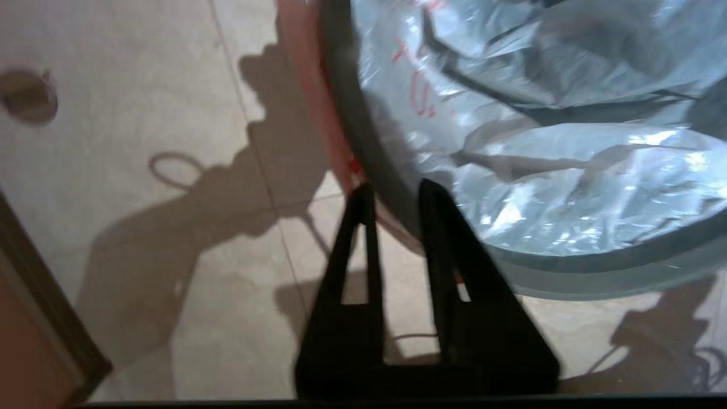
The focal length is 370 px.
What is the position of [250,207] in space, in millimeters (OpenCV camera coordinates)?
(-140, -3, 473)

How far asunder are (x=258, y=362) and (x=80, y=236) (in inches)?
11.52

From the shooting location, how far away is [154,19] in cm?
39.8

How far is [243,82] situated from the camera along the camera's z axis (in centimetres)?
42.5

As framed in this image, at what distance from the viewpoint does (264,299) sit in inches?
20.45

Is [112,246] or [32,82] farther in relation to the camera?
[112,246]

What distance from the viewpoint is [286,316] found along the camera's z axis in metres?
0.531

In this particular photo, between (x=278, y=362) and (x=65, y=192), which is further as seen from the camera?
(x=278, y=362)

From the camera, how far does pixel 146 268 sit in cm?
49.0

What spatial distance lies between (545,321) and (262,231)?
1.465 feet

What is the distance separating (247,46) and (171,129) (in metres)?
0.132

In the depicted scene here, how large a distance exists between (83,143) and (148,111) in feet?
0.288

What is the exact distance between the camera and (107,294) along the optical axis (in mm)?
498

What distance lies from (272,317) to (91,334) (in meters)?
0.251

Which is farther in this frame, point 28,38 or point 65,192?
point 65,192

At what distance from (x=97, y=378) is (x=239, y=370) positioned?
18.8 centimetres

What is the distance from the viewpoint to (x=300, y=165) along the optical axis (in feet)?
1.509

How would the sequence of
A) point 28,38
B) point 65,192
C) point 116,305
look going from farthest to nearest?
point 116,305, point 65,192, point 28,38

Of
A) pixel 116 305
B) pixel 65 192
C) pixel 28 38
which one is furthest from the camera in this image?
pixel 116 305

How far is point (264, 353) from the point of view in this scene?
550mm

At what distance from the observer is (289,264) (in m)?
0.504

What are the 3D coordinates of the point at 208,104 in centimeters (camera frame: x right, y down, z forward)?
(-17.7, -12.2, 42.9)

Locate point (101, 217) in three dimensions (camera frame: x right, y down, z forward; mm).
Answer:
(-324, 10, 463)
